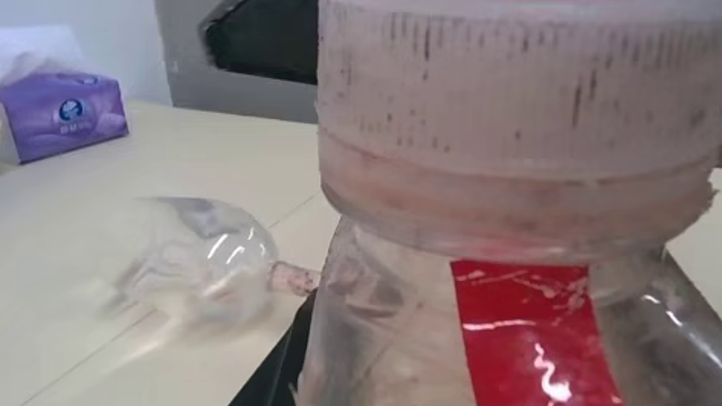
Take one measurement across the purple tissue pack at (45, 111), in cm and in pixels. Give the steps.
True size ≈ 8.1 cm
Opposite edges: (36, 75), (57, 153)
Size in pixels = √((57 - 36)² + (153 - 75)²) = 81 px
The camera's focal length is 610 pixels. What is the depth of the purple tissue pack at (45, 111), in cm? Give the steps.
Distance from the camera = focal length · true size / size in pixels = 610 · 8.1 / 81 = 61.0 cm
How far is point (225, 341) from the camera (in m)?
0.323
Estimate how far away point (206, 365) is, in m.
0.305
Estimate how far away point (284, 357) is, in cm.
7.3
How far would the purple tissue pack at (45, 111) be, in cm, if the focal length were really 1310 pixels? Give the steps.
Distance from the camera = focal length · true size / size in pixels = 1310 · 8.1 / 81 = 131.0 cm
